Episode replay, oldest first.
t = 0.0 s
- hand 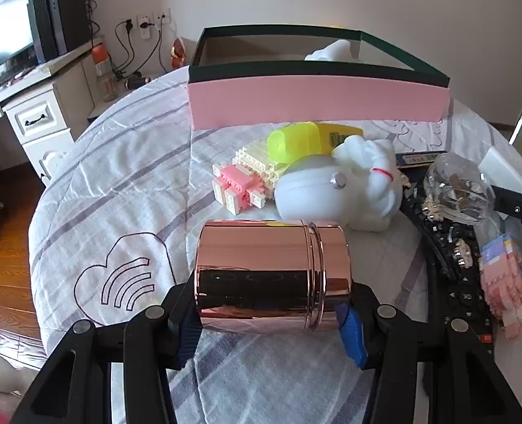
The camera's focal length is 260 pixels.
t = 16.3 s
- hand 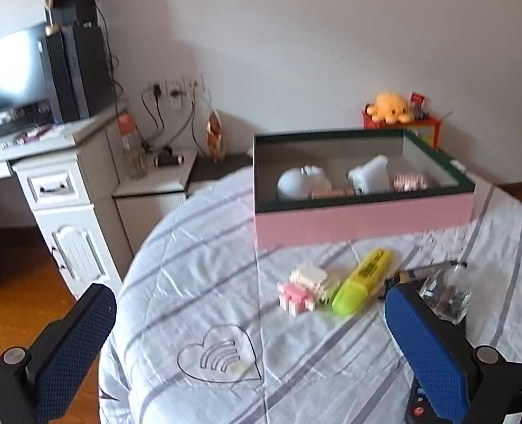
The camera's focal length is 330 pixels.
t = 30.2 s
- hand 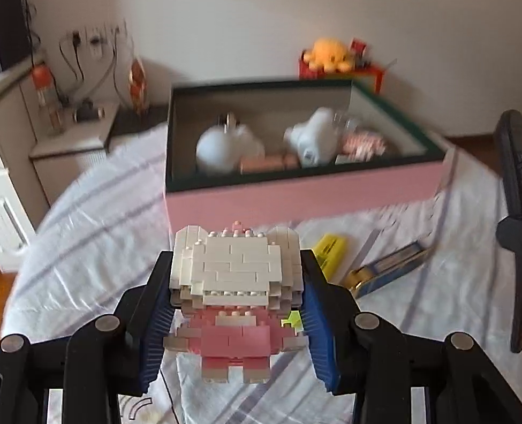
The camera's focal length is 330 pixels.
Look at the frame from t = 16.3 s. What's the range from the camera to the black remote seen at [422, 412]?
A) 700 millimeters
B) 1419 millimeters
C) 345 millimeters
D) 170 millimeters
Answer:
D
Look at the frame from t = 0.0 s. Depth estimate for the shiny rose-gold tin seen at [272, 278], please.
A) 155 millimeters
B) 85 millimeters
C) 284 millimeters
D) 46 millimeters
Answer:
B
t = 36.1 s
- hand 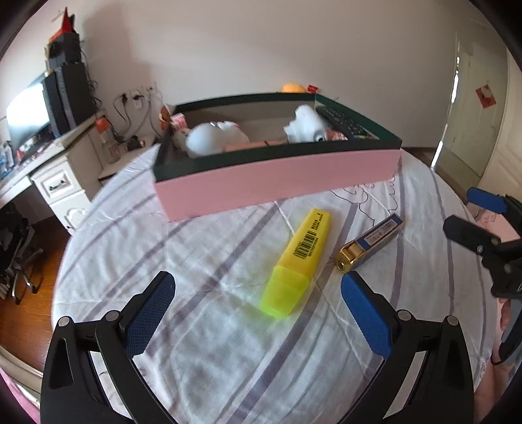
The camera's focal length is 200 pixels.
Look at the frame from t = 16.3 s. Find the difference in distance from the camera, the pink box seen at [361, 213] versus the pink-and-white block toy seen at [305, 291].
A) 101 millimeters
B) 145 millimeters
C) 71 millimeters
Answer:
C
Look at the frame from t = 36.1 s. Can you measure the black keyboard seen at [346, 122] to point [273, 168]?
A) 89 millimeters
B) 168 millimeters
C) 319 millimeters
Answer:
B
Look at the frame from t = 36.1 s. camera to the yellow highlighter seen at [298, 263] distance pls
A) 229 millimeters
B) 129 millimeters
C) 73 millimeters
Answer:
B
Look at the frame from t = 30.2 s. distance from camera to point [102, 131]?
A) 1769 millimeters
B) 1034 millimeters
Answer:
B
